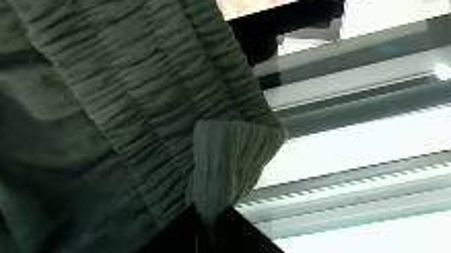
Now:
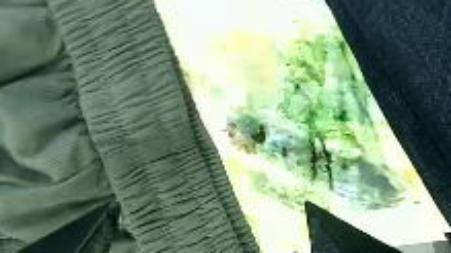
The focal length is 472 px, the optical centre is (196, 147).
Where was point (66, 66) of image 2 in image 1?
out of view
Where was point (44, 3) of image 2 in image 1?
out of view
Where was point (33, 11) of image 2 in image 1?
out of view
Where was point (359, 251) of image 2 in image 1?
on the gripper
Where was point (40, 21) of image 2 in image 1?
out of view
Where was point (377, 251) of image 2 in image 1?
on the gripper
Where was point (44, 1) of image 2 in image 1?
out of view
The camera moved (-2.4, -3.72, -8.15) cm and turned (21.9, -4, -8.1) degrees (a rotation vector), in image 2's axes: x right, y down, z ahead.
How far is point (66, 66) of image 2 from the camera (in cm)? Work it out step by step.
In image 1: out of view, so can't triangulate
Estimated depth: about 23.8 cm
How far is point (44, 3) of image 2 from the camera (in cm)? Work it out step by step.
In image 1: out of view, so can't triangulate
Estimated depth: about 23.8 cm
